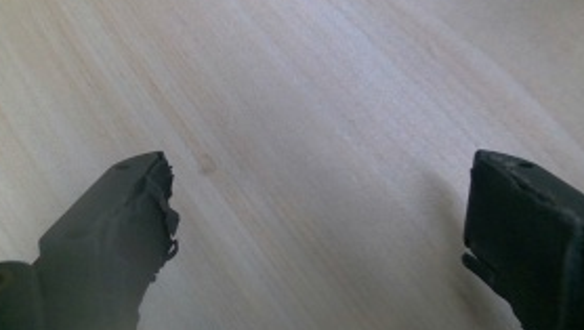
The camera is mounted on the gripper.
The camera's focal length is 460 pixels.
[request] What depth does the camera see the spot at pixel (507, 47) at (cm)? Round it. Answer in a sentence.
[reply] The depth is 13 centimeters.
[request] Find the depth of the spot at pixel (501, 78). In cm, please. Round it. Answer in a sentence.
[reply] It's about 13 centimeters away.
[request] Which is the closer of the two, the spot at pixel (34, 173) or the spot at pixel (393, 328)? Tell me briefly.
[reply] Should be the spot at pixel (393, 328).
